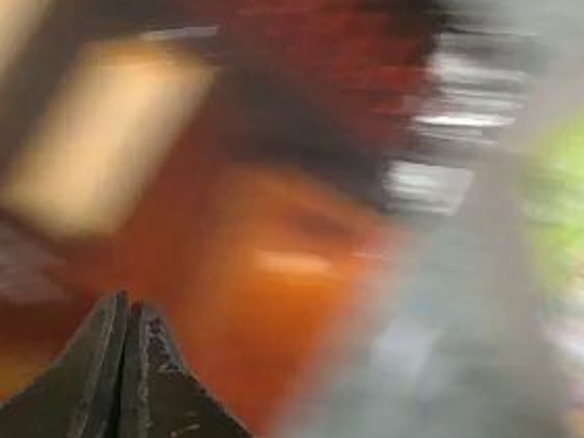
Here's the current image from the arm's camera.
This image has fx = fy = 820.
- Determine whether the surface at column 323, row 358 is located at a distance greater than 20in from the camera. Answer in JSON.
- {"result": false}
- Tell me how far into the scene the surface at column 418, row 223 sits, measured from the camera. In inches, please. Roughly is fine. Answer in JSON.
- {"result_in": 10}
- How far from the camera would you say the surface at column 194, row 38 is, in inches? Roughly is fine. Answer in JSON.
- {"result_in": 7}
